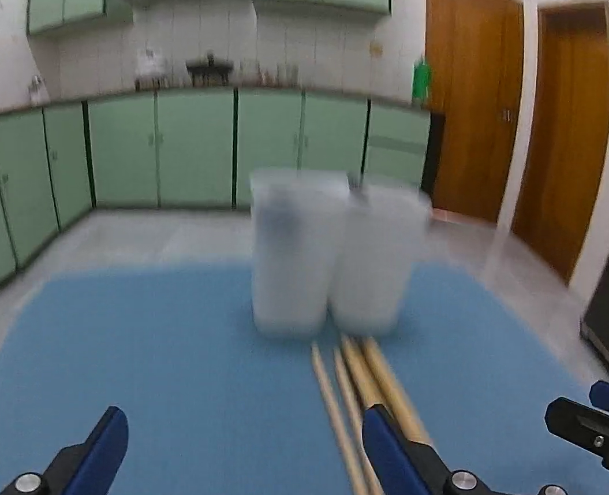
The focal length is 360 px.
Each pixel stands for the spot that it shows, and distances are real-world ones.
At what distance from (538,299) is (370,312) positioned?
1.777 meters

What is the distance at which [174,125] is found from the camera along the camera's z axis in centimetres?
183.4

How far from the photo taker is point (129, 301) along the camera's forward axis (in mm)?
318

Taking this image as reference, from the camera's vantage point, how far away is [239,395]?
0.758 feet

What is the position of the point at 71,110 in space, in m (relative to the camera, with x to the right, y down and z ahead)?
(-1.250, -0.851, 1.583)

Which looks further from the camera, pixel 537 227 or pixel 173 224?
pixel 537 227

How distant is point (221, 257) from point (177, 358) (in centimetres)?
130.2

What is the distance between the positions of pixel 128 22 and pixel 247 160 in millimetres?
1449

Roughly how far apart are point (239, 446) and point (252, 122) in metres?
1.869

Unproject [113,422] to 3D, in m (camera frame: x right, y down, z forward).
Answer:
(-0.058, 0.052, 0.086)

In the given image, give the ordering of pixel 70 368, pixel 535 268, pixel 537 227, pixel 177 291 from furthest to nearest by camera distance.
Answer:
pixel 537 227 → pixel 535 268 → pixel 177 291 → pixel 70 368

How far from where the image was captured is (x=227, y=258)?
60.43 inches

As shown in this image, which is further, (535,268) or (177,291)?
(535,268)

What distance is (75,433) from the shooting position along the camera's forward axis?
17.1cm

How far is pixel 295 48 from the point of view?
6.997 feet

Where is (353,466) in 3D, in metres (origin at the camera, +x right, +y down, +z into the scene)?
(0.035, 0.130, 0.184)

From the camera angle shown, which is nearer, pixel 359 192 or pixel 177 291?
pixel 359 192

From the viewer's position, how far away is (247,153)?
1.930 meters

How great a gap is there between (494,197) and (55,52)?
3.559 meters

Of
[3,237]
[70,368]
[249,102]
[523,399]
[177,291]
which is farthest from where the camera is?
[249,102]

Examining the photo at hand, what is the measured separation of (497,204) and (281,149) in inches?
73.51

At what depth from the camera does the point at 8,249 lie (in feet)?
3.694

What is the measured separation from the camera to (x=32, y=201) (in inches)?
51.33
